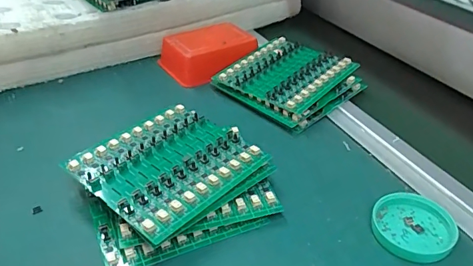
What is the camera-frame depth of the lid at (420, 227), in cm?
36.1
